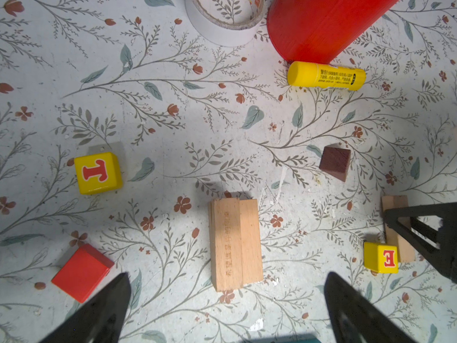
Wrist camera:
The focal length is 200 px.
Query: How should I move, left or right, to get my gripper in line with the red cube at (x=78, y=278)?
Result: My answer: left.
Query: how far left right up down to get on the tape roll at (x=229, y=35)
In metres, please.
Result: 0.006 m right and 0.117 m up.
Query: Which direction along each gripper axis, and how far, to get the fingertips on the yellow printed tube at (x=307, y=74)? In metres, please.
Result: It's 0.096 m right, 0.080 m up and 0.187 m forward.
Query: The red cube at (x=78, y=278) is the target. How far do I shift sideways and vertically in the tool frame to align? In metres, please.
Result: The sideways and vertical offset from the gripper's axis to the red cube at (x=78, y=278) is 0.119 m left and 0.055 m down.
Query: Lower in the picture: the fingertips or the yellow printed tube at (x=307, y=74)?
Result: In the picture, the fingertips appear lower than the yellow printed tube at (x=307, y=74).
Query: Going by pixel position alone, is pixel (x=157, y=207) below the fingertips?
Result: No.
